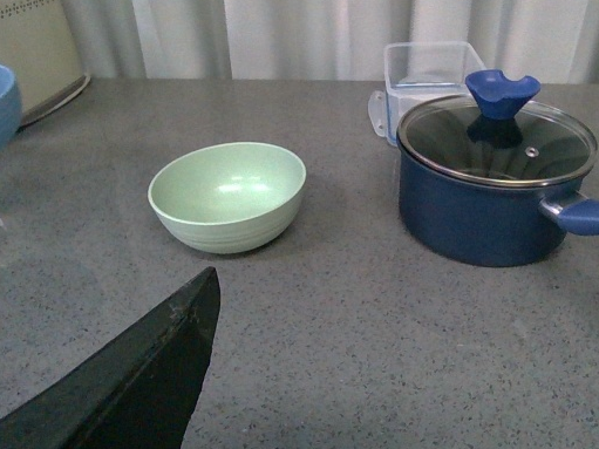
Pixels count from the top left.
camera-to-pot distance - 14.2 inches
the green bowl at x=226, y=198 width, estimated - 4.8 inches
